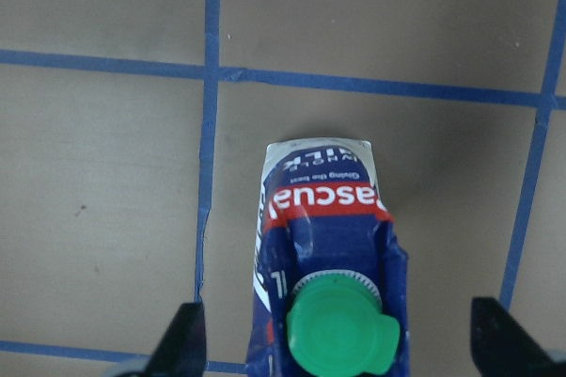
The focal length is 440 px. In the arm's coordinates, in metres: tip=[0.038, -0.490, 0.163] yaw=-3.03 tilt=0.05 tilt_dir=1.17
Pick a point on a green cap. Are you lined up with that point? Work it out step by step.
Green cap: pixel (341, 337)
Where the gripper would land: (334, 308)
Gap right in the image ~ 0.001 m
Gap up in the image ~ 0.004 m
Image right, in the arm's axes = (cos(yaw), sin(yaw)) = (cos(-3.03), sin(-3.03)) = (-0.994, -0.111)
Image up, in the arm's axes = (-sin(yaw), cos(yaw)) = (0.111, -0.994)
Move = gap right * image right + gap up * image up = 0.001 * (-0.994, -0.111) + 0.004 * (0.111, -0.994) = (-0.001, -0.004) m
Goal = tip + move = (0.038, -0.490) + (-0.001, -0.004) = (0.037, -0.494) m
Length of the move = sqrt((-0.001)**2 + (-0.004)**2) = 0.004 m
Lined up (within 0.02 m)? 0.004 < 0.02, so yes
